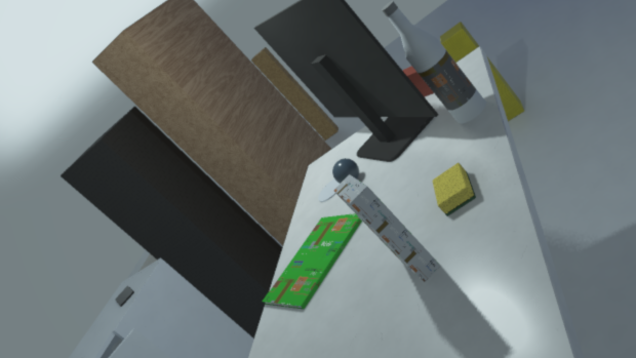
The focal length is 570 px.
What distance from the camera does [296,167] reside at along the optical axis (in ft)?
9.154

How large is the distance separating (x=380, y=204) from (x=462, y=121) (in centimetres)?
44.9

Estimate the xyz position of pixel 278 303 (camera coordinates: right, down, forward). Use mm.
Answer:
(-81, 257, 1200)

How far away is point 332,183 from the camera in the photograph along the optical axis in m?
1.499

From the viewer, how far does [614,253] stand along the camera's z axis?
1822mm

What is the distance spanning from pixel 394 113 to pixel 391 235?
49.7 centimetres

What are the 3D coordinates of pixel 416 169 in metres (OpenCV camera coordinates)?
(0.214, -0.020, 1.220)

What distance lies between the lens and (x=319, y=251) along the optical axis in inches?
48.79

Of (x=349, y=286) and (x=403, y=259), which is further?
(x=349, y=286)

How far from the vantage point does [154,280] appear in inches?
90.66

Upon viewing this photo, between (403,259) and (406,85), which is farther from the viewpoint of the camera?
(406,85)

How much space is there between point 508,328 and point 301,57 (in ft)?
3.138

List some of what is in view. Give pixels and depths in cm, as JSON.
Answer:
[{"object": "sponge", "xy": [453, 189], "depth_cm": 99.5}, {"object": "bottle", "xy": [437, 68], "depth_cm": 115.8}, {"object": "box", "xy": [387, 227], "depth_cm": 87.6}, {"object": "book", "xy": [313, 262], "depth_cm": 122.4}]

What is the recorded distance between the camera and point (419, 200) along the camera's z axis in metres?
1.117

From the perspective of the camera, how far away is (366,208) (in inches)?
33.90

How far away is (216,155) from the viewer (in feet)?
8.319

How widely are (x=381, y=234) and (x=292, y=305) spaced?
0.351 m
